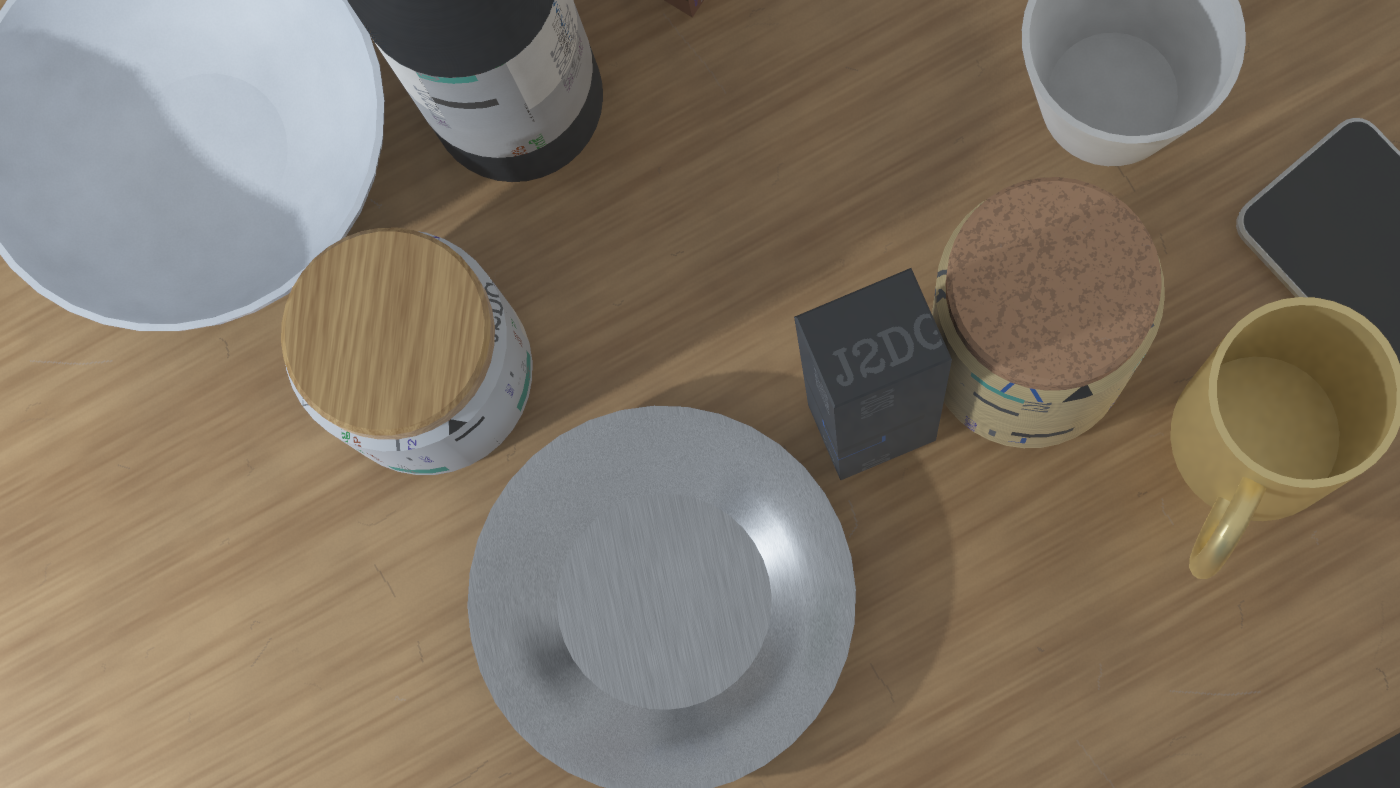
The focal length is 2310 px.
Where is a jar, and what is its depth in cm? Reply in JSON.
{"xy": [406, 351], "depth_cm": 88.8}
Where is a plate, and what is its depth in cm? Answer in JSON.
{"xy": [661, 599], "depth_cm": 95.8}
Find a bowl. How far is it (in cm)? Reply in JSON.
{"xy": [181, 151], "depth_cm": 100.6}
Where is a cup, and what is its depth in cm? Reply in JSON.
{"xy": [1130, 70], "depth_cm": 98.1}
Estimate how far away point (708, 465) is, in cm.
95.9
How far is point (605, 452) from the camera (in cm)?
96.0
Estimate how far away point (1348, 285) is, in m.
0.955
